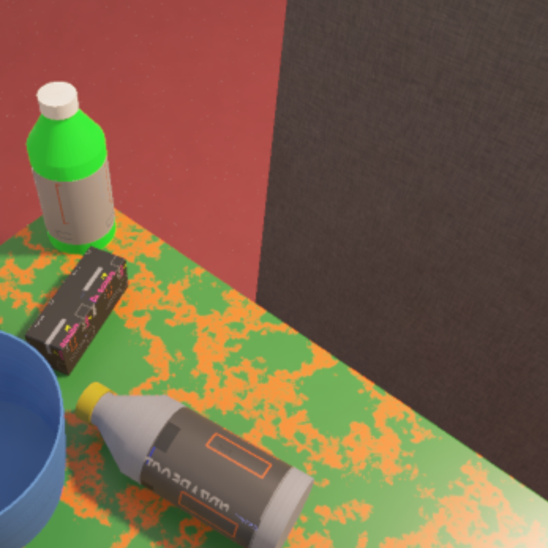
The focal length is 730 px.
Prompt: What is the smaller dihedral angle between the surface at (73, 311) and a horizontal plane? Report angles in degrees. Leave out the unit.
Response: 0

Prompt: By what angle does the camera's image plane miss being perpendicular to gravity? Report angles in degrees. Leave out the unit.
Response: 39

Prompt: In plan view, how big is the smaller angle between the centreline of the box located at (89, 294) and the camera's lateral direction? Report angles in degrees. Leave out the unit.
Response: 69

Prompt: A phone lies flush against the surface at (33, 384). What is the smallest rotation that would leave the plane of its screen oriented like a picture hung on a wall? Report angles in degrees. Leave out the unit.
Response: 8

